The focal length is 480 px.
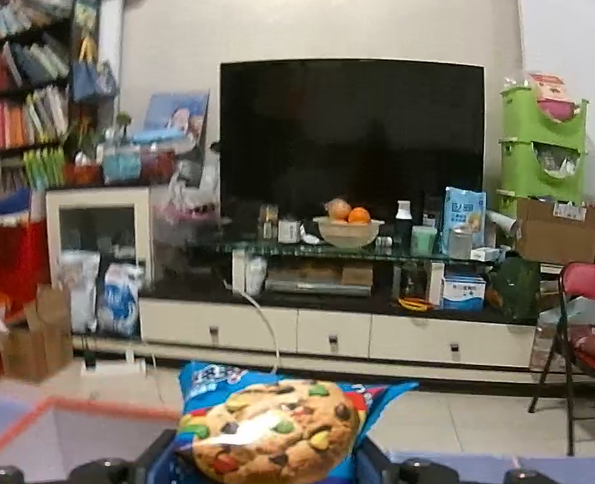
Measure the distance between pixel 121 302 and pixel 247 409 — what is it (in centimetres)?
170.5

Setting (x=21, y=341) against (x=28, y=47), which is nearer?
(x=21, y=341)

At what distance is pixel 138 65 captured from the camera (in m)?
2.228

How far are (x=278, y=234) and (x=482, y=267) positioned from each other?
708 millimetres

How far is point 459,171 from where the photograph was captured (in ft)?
5.654

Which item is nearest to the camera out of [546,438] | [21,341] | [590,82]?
[546,438]

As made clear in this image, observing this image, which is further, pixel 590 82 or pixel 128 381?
pixel 590 82

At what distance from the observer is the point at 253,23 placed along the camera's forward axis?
7.002ft

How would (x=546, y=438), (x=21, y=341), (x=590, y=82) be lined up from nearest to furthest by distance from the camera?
(x=546, y=438), (x=21, y=341), (x=590, y=82)

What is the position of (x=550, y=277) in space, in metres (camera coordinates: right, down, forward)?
(0.886, 0.094, 1.530)

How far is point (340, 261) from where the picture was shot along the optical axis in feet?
5.594

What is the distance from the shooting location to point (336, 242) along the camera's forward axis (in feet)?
5.421

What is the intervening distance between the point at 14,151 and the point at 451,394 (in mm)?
2210

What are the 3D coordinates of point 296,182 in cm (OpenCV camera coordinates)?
(-0.2, -22.8, 184.7)

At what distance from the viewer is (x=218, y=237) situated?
5.760 ft

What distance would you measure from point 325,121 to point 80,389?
1.306m

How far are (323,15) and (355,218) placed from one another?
106.1 centimetres

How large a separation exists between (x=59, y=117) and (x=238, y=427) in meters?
2.214

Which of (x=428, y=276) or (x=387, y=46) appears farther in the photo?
(x=387, y=46)

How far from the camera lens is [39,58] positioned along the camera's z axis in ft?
6.384

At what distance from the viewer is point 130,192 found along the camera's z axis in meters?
1.723

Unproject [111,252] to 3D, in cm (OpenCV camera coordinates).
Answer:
(-73.5, 2.7, 182.7)

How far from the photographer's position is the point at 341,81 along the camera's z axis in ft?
5.790
